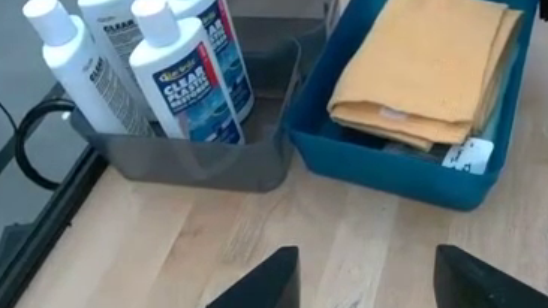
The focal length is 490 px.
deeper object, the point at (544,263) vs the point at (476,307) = the point at (544,263)
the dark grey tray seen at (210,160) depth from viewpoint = 17 inches
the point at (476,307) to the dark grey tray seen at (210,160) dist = 14 inches
